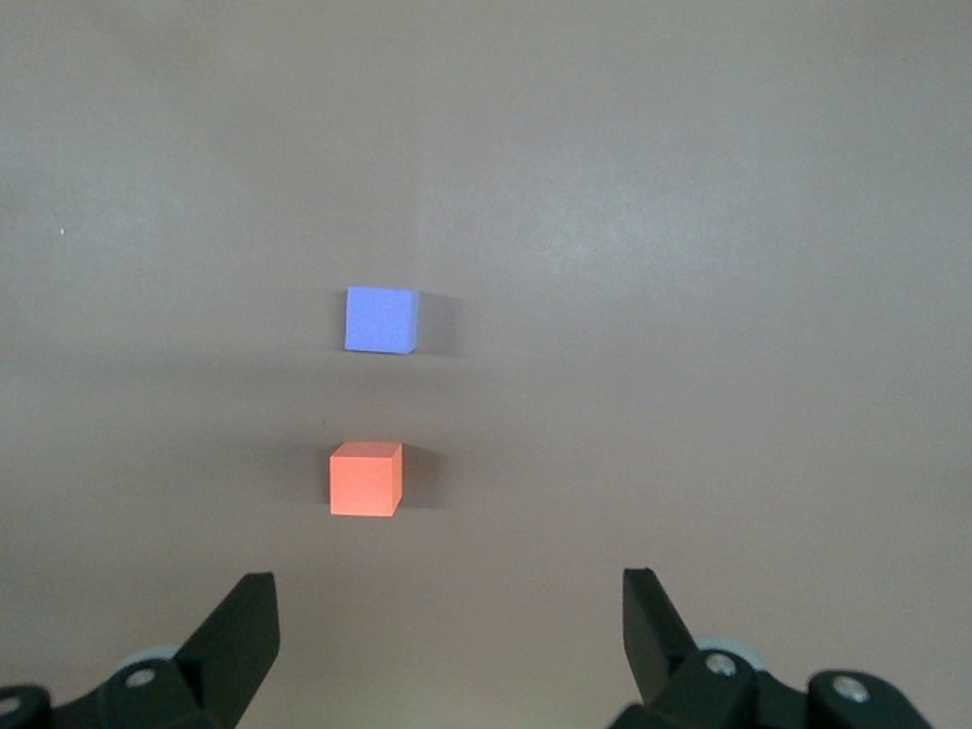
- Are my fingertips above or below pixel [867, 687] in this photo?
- Above.
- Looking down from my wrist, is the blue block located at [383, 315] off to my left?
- Yes.
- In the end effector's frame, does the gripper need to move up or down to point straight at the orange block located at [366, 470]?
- Down.
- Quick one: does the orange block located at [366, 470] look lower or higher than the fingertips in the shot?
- Higher.
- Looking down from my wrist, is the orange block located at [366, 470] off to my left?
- Yes.
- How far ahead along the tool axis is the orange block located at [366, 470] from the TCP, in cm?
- Approx. 40.9 cm.
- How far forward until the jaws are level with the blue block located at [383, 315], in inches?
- Approx. 15.8 in.
